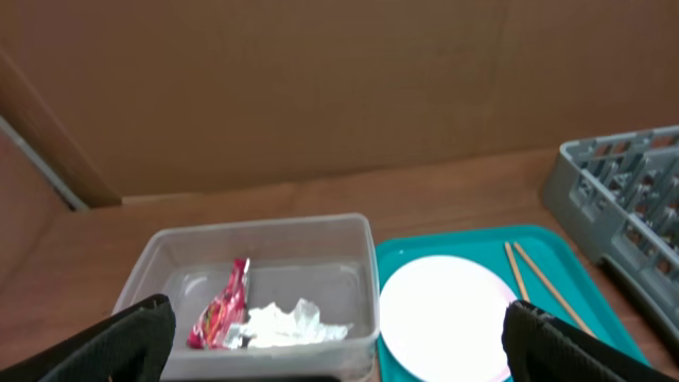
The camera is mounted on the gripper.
The side offset from the fingertips to the white plate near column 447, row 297 works out to 5.9 inches right.
The side offset from the fingertips to the red wrapper works out to 6.3 inches left.
The camera depth at the white plate is 19.1 inches.
To be level with the red wrapper, the gripper must still advance 11.1 inches.
